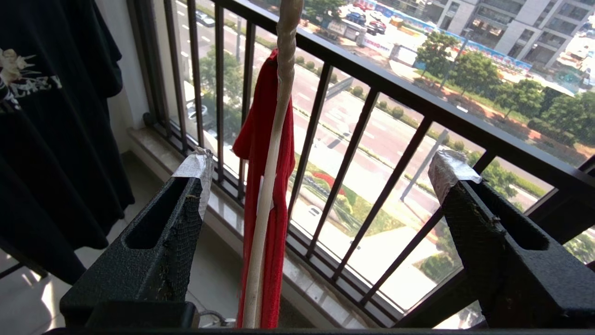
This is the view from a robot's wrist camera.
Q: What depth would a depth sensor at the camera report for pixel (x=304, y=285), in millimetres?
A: roughly 1168 mm
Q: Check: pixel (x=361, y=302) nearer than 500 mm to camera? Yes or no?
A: no
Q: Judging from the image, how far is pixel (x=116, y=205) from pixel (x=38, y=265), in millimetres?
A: roughly 210 mm
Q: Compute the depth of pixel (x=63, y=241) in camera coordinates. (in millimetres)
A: roughly 707 mm
